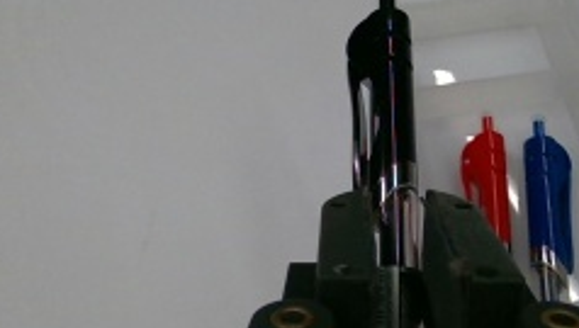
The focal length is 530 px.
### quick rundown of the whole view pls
A black click pen is upright between the two dark gripper jaws. To the right, a red pen and a blue pen sit side by side over something clear and glossy. The left side is empty pale surface.

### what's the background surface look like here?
It's a plain, pale grey-white surface, with something clear and shiny on the right side.

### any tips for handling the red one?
Grip it around the middle of the barrel and keep clear of the clicker on the end and the clip on the side.

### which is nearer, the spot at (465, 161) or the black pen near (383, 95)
The black pen near (383, 95)

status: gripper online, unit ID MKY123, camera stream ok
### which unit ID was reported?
MKY123

